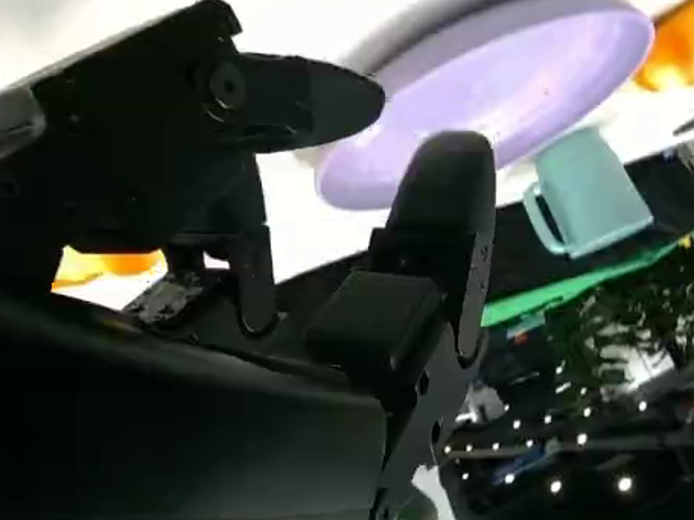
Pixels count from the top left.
what is distance of the spot at pixel x=681, y=390 to the camera
4075 millimetres
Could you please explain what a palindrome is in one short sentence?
A palindrome is a word or phrase that reads the same forwards and backwards, such as "level".
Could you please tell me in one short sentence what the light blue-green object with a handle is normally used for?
It is a mug, normally used for drinking beverages such as coffee or tea.
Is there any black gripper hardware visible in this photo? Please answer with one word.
Yes
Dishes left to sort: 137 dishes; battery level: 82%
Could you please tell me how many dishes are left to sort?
137 dishes
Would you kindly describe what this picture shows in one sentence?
A black robotic gripper is seen close up near a pale purple dish and a light blue-green mug on a white surface, with orange objects, a green strip and a dark background dotted with small lights.
